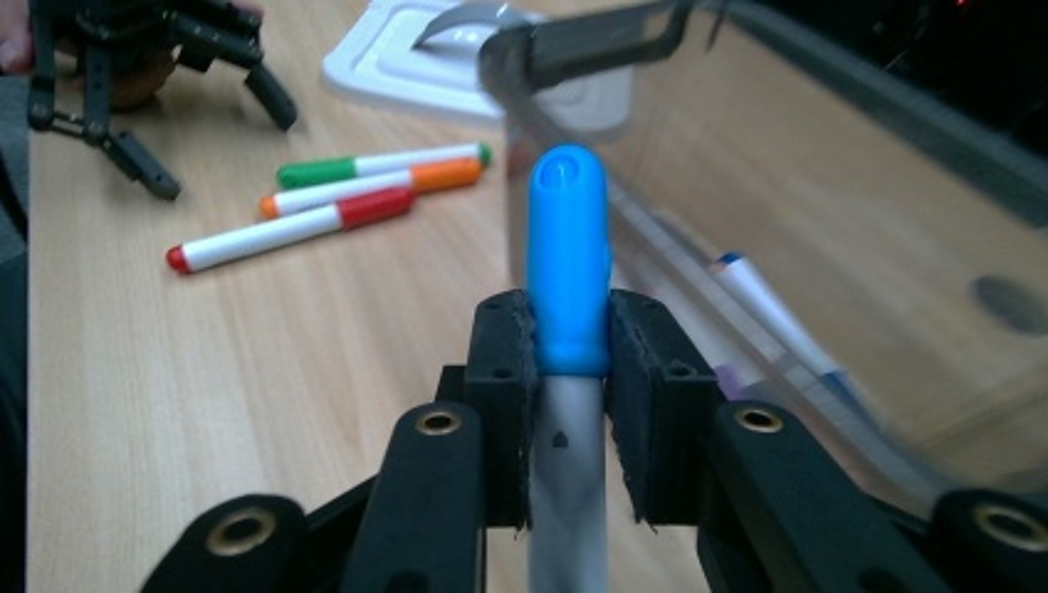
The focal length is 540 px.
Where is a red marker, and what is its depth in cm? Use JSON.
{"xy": [384, 203], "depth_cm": 31.9}
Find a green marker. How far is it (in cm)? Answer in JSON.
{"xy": [337, 169], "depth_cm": 32.8}
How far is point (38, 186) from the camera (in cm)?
31.6
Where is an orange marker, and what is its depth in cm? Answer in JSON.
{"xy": [448, 174], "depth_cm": 34.2}
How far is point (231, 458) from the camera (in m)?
0.230
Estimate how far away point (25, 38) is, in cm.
28.8
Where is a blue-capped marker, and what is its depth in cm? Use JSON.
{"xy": [569, 253], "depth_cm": 10.0}
